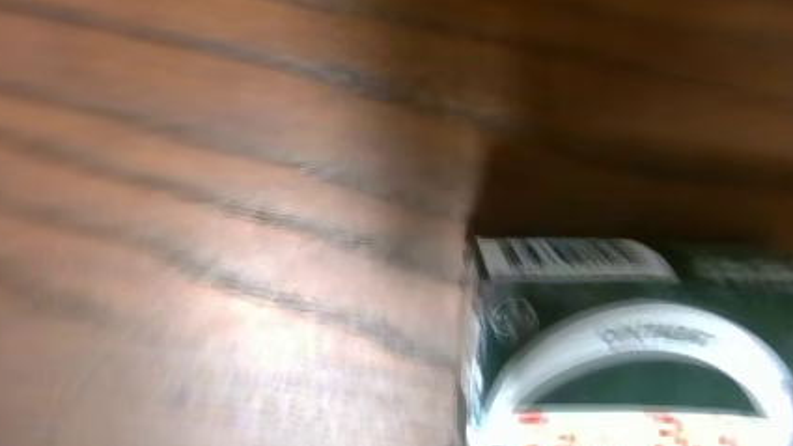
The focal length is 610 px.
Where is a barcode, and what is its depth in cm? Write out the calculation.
Location: (521, 258)
Edge pixels: (482, 259), (663, 259)
Size in pixels = 663 - 482 = 181 px
Real size ≈ 3.3 cm
Depth = focal length × real size / size in pixels = 610 × 3.3 / 181 = 11.1 cm
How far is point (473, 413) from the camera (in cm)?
11.2
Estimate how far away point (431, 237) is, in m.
0.124
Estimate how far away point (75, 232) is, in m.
0.128
